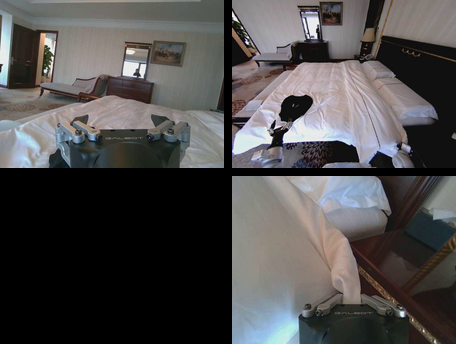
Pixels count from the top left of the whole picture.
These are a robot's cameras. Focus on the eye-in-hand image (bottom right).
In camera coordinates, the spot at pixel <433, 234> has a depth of 630 millimeters.
